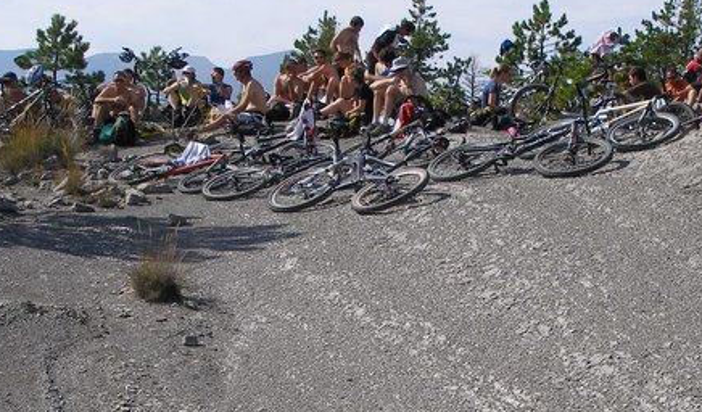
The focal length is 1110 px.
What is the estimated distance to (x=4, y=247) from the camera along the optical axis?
36.9 ft

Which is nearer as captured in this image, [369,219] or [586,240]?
[586,240]

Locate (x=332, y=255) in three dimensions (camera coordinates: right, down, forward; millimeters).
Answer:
(-177, 477, 10804)

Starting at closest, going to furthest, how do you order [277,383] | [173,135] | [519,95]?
[277,383] → [519,95] → [173,135]

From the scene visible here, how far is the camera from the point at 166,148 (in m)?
17.3

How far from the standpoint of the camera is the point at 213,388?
770 centimetres

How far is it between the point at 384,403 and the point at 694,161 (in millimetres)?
5503

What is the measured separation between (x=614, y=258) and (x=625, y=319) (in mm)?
1296

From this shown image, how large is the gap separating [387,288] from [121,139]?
1005 centimetres

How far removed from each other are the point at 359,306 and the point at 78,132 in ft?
33.1

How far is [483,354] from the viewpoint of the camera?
7918mm

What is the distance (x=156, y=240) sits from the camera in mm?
12070

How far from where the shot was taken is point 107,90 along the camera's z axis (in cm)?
1940

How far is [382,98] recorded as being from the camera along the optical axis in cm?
1585

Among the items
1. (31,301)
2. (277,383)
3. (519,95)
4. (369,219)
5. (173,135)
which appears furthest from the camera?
(173,135)

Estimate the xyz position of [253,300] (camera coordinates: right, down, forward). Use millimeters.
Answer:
(-848, 824, 9757)

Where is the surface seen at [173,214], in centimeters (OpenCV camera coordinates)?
(-213, 11, 1349)

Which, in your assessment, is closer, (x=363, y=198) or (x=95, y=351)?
(x=95, y=351)

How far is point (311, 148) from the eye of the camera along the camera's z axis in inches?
569

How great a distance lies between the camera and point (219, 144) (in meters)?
17.8

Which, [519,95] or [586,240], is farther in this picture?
[519,95]

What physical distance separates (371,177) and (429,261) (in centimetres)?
242

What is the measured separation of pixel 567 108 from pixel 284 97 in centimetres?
514
